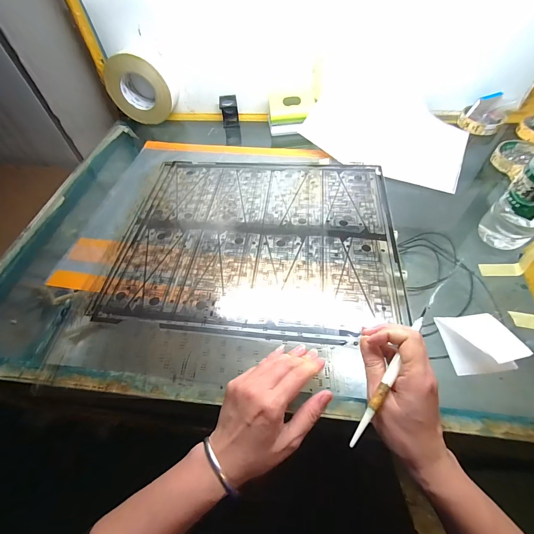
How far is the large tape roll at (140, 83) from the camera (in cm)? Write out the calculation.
Edge pixels: (106, 91), (177, 91)
True span ≈ 16.0 cm
Span in the image = 177 - 106 = 71 px
Focal length ≈ 280 px
Depth = focal length × true span / span in the image = 280 × 16.0 / 71 = 63.1 cm
